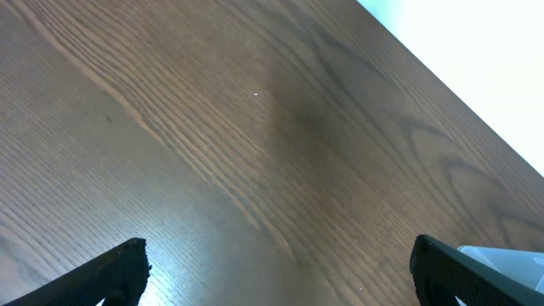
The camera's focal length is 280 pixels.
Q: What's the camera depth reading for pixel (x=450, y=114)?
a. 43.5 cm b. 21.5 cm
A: a. 43.5 cm
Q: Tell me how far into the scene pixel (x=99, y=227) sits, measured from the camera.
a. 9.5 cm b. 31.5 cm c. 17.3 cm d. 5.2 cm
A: b. 31.5 cm
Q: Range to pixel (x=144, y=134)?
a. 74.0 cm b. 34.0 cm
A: b. 34.0 cm
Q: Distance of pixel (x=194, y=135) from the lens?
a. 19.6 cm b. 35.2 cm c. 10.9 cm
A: b. 35.2 cm
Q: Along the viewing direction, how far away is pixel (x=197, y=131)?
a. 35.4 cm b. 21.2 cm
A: a. 35.4 cm
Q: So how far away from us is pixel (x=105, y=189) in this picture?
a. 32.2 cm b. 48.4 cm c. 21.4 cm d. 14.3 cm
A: a. 32.2 cm
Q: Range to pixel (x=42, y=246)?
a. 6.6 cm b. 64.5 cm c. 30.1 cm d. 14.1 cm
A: c. 30.1 cm
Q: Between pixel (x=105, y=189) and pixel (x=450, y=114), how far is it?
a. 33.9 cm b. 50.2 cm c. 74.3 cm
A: b. 50.2 cm
